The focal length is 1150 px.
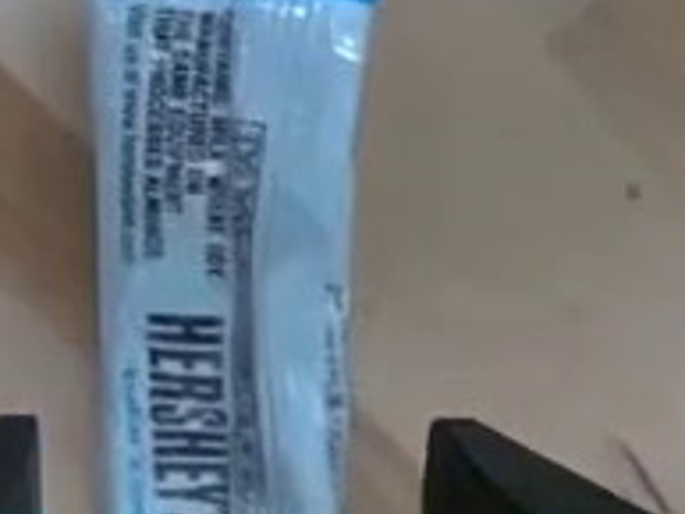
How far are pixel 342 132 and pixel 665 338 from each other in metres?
0.06

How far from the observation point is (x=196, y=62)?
12.1 cm

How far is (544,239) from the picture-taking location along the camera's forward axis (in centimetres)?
14.8

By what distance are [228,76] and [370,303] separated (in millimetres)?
39

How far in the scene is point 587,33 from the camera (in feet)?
0.46

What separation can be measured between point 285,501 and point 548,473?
0.05m

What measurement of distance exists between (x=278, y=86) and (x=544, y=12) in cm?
3.6

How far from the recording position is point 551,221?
147mm

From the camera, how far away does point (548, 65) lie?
0.14 m

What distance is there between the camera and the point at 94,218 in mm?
138

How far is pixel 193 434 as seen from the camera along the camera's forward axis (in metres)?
0.13

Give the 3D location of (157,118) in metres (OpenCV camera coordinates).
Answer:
(-0.020, -0.015, 0.122)

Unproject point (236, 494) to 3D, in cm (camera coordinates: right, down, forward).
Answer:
(-1.3, 2.8, 13.6)

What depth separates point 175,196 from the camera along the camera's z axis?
0.407 ft

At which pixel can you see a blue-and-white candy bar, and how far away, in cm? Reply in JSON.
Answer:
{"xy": [232, 349], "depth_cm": 12.9}
